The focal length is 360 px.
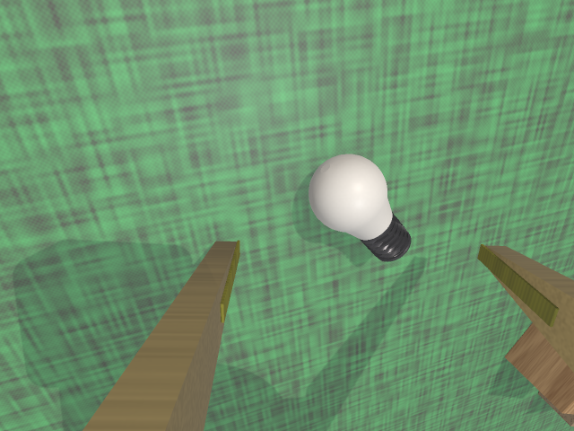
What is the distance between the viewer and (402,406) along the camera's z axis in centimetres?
19.5

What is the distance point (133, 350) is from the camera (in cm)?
12.8

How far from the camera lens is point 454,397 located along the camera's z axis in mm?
206

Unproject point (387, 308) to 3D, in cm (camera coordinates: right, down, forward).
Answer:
(4.3, 4.0, 15.6)

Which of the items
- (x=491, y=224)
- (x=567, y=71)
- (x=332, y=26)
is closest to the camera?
(x=332, y=26)

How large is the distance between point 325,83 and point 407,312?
0.353 ft

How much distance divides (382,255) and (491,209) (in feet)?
0.20

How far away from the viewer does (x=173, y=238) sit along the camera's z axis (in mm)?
113

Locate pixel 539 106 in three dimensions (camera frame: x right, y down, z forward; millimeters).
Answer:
(91, -39, 131)

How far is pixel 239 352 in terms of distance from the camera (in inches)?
5.63

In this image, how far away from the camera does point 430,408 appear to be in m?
0.20

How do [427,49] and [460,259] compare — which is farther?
[460,259]

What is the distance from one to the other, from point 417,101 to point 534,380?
0.16 m

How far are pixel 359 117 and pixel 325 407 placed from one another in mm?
138

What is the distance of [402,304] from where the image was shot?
6.22 inches

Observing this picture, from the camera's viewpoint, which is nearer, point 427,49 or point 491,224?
point 427,49

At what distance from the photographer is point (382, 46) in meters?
0.10
